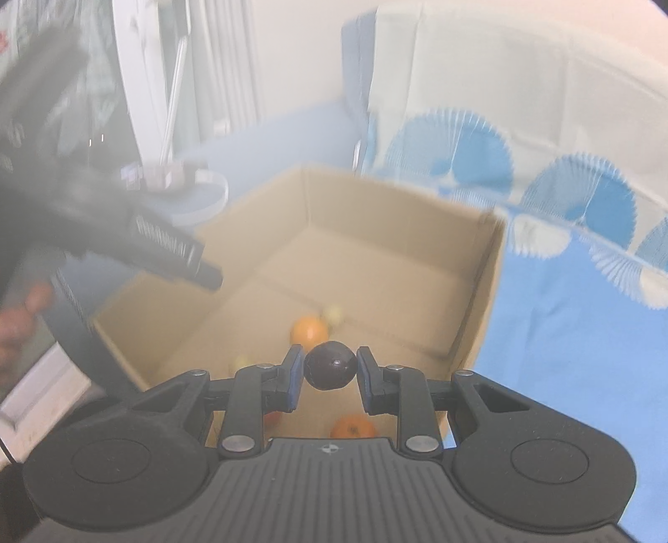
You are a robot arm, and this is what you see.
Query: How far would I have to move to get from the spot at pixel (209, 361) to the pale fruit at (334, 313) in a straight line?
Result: Roughly 145 mm.
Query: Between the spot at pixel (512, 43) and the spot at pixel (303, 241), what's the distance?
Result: Approximately 548 mm.
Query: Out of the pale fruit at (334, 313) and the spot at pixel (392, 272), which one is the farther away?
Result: The spot at pixel (392, 272) sits farther back.
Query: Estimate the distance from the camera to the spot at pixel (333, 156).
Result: The camera is 539 mm from the spot at pixel (333, 156).
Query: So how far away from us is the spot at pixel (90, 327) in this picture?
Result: Depth: 228 mm.
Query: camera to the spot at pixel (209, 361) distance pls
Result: Looks like 309 mm.
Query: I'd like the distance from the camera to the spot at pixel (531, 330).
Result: The spot at pixel (531, 330) sits about 348 mm away.
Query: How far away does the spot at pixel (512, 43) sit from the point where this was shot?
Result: It's 383 mm away.
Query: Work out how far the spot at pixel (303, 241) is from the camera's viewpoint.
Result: That's 453 mm.
